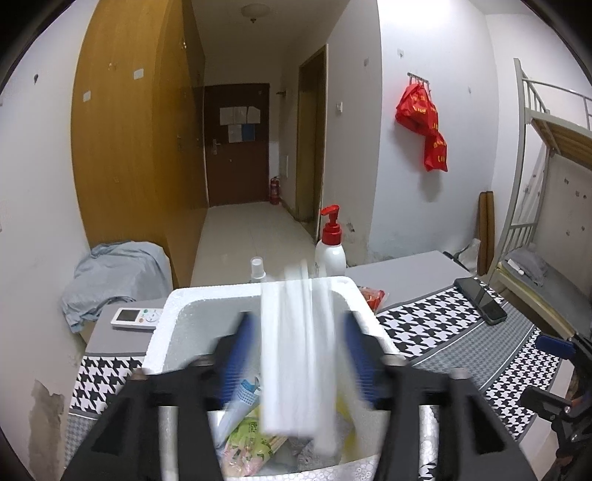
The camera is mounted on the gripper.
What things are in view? A white foam box with packets in it, a pump bottle, a remote, a phone, a table, a bunk bed, a wooden cabinet, a door and red bags on the wall.
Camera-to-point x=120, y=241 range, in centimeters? 109.8
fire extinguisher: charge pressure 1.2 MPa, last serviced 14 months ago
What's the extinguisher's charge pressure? 1.2 MPa
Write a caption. A gripper holds something white over a foam box in a room with a bunk bed.
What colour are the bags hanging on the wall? Red
